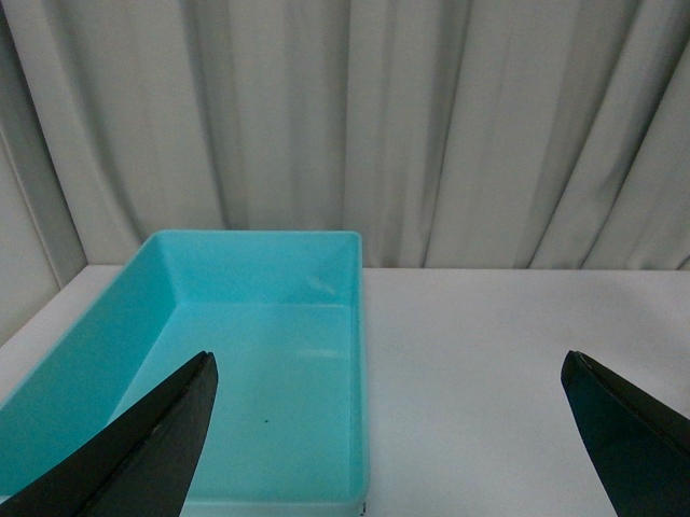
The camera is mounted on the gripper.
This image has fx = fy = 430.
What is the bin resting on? The bin is on a white table.
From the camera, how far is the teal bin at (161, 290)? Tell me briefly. 516 mm or so.
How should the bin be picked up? Grip it by the rim
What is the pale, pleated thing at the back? A curtain
